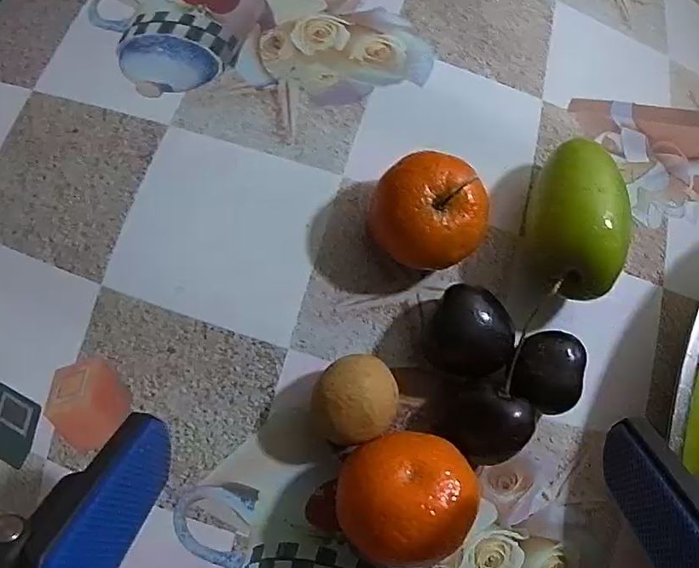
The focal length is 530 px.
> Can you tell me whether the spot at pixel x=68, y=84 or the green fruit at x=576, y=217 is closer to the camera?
The green fruit at x=576, y=217 sits closer.
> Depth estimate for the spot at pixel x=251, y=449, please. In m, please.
It's 0.156 meters away.
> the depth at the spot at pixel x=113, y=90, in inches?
About 7.0 inches.
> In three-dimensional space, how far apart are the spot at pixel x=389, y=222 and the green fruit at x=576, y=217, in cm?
About 5.8 centimeters.
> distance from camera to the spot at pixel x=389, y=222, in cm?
Approximately 15.3 centimeters.
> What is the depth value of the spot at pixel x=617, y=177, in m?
0.156 meters.
